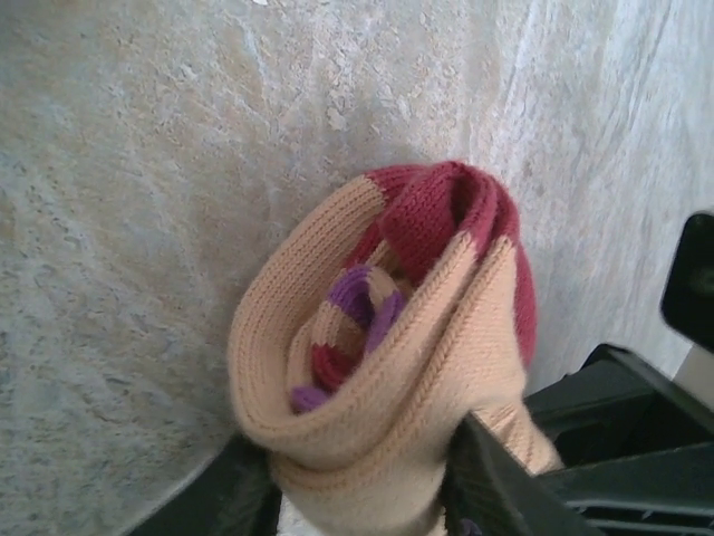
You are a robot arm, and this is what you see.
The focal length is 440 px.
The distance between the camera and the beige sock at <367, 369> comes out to 6.8 cm.
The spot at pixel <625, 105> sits 21.6 cm from the camera.
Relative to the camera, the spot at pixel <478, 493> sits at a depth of 6.3 cm.
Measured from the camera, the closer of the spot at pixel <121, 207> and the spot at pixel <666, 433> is the spot at pixel <121, 207>.
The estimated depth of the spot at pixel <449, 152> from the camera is 13.3 cm.
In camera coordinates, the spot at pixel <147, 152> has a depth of 7.9 cm.
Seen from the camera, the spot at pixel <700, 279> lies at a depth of 12.9 cm.
